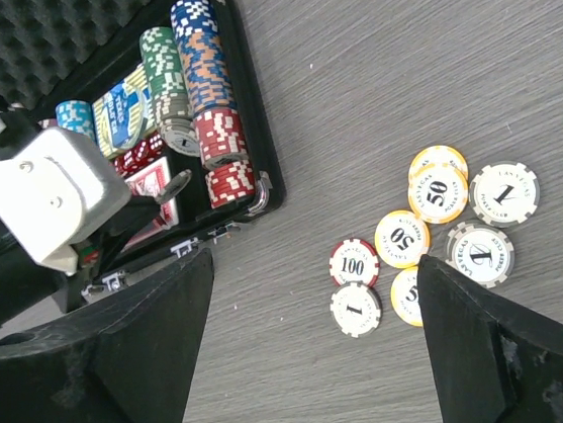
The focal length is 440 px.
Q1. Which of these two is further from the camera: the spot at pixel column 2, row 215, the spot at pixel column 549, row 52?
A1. spot at pixel column 549, row 52

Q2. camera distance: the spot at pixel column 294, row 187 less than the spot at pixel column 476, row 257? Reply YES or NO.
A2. NO

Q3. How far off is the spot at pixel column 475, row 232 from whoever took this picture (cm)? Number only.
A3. 26.3

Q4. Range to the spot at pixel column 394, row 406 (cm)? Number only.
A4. 29.6

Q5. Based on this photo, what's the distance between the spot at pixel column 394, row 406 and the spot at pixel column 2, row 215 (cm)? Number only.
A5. 25.9

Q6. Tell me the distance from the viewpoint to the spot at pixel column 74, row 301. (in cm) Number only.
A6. 28.2

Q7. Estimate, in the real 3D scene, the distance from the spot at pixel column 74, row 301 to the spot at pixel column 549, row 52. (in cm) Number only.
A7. 32.9

